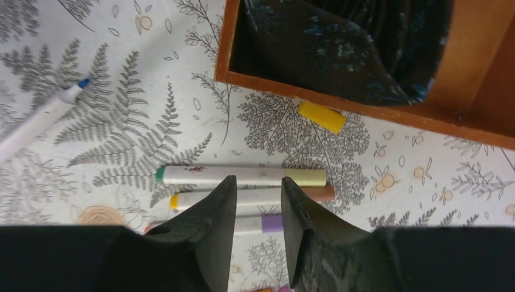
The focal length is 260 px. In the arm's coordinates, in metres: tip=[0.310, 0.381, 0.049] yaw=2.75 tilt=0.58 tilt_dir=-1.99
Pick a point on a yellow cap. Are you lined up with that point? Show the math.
Yellow cap: pixel (317, 112)
Spot straight below the gripper: (257, 154)
Offset right in the picture ≈ 0.039 m
Offset up in the picture ≈ 0.032 m
Picture right, in the arm's axes = (cos(yaw), sin(yaw)) = (cos(2.75), sin(2.75)) = (-0.924, 0.382)
Picture up, in the arm's axes = (-sin(yaw), cos(yaw)) = (-0.382, -0.924)
Move = offset right * picture right + offset up * picture up = 0.039 * (-0.924, 0.382) + 0.032 * (-0.382, -0.924) = (-0.048, -0.015) m
New position = tip + move = (0.310, 0.381) + (-0.048, -0.015) = (0.262, 0.366) m
Length of the move = sqrt((-0.048)^2 + (-0.015)^2) = 0.050 m
Lined up (within 0.02 m)? 0.050 >= 0.02, so no
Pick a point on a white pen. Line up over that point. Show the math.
White pen: pixel (61, 103)
Spot straight below the gripper: (257, 154)
Offset right in the picture ≈ -0.128 m
Offset up in the picture ≈ 0.039 m
Picture right, in the arm's axes = (cos(yaw), sin(yaw)) = (cos(2.75), sin(2.75)) = (-0.924, 0.382)
Picture up, in the arm's axes = (-sin(yaw), cos(yaw)) = (-0.382, -0.924)
Move = offset right * picture right + offset up * picture up = -0.128 * (-0.924, 0.382) + 0.039 * (-0.382, -0.924) = (0.103, -0.085) m
New position = tip + move = (0.310, 0.381) + (0.103, -0.085) = (0.413, 0.296) m
Length of the move = sqrt(0.103^2 + (-0.085)^2) = 0.134 m
Lined up to begin with (within 0.02 m)? 0.134 >= 0.02, so no
